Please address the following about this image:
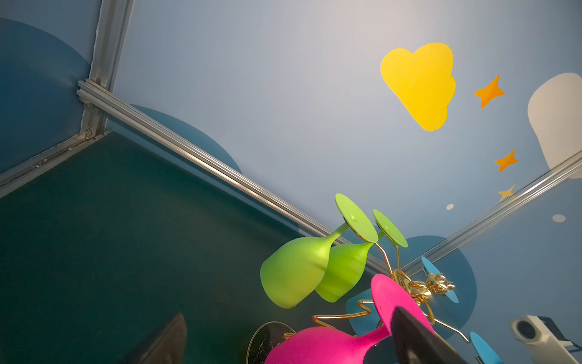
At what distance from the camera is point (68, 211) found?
33.7cm

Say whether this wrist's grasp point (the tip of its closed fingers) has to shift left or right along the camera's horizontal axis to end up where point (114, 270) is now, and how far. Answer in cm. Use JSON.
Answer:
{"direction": "left", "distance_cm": 27.4}

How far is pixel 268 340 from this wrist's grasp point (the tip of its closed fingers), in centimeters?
36.8

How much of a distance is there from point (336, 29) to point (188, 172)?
1.574 ft

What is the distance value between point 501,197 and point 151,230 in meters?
1.078

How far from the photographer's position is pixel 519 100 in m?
0.535

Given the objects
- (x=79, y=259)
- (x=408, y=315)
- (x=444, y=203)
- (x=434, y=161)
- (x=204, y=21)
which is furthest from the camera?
(x=444, y=203)

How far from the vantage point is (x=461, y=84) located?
0.504 metres

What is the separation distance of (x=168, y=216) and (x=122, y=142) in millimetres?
220

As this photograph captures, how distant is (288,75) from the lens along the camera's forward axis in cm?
46.9

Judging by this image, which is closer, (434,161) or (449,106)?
(449,106)

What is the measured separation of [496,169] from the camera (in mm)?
654

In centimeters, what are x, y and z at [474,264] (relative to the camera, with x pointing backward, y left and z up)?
(-76.1, -69.8, -21.2)

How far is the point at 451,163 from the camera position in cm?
63.5

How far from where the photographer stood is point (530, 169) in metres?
0.661

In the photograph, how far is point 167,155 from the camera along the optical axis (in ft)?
1.788

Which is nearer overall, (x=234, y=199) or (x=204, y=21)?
(x=204, y=21)

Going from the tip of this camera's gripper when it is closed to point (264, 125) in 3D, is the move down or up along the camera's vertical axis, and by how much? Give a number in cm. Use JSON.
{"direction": "up", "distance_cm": 23.7}

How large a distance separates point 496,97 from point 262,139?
61.3cm

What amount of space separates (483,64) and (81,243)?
0.876 meters

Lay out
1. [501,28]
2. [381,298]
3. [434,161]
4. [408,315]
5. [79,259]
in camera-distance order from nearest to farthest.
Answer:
[408,315]
[381,298]
[79,259]
[501,28]
[434,161]

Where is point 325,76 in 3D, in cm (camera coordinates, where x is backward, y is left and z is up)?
(-47.6, -9.1, 27.2)

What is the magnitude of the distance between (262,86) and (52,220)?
1.454 ft

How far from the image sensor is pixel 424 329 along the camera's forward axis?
0.241 feet

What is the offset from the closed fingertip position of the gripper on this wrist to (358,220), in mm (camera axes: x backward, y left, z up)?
(-164, -92, 28)

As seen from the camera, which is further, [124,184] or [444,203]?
[444,203]

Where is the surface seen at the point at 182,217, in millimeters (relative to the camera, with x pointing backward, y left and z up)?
(-466, 238, -33)
